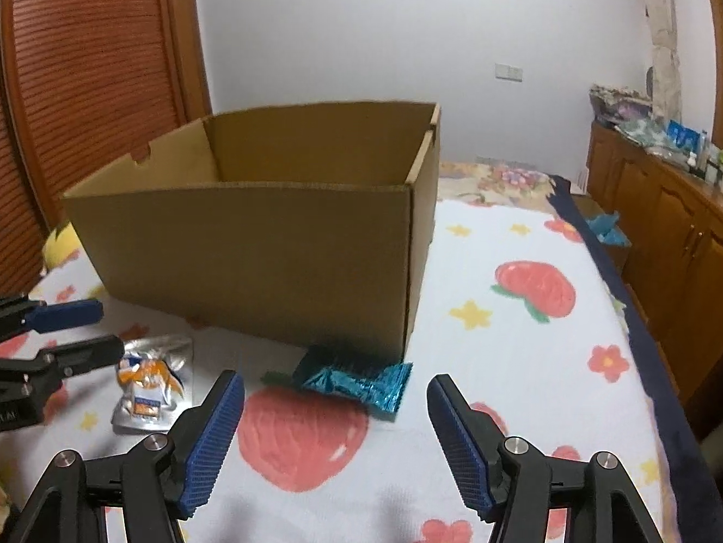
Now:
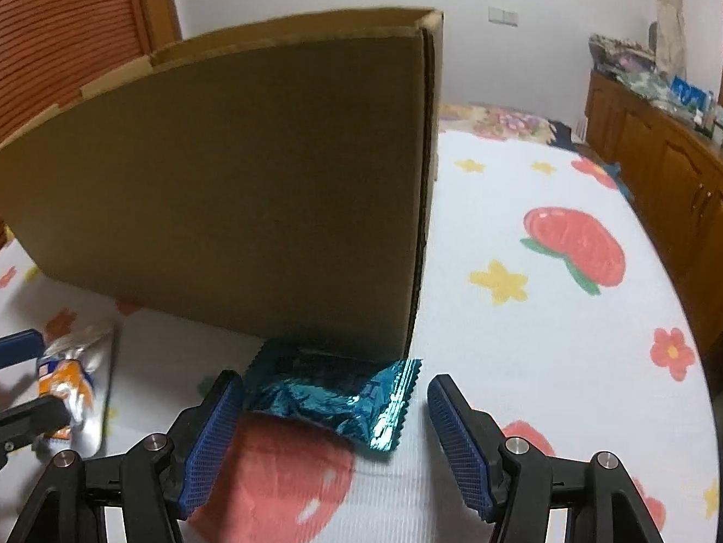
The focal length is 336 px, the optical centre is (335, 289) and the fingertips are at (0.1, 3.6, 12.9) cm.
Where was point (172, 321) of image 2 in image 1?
[238, 336]
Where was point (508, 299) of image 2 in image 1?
[476, 326]
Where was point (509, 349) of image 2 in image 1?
[474, 358]
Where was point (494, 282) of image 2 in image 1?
[467, 315]
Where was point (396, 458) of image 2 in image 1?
[399, 419]
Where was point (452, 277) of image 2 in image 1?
[436, 311]
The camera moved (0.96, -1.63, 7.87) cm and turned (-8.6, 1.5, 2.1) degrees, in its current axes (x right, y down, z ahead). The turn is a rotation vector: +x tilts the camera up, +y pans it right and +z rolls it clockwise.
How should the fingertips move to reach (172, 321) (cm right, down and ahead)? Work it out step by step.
Match in image 1: (238, 336)
Lens distortion: too large to triangulate
Depth ≈ 16.7 cm
Right of the camera ≈ -8.9 cm
Down from the camera ≈ 1.8 cm
From the fingertips = (right, down, depth) - fingertips = (-8.9, 1.8, 16.7) - (0.1, 3.6, 12.9) = (-9.0, -1.8, 3.8) cm
Between the fingers? no
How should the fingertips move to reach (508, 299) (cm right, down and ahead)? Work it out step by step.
Match in image 1: (476, 326)
Lens distortion: too large to triangulate
Depth ≈ 15.4 cm
Right of the camera ≈ 8.8 cm
Down from the camera ≈ 0.5 cm
From the fingertips = (right, down, depth) - fingertips = (8.8, 0.5, 15.4) - (0.1, 3.6, 12.9) = (8.7, -3.1, 2.5) cm
Between the fingers? no
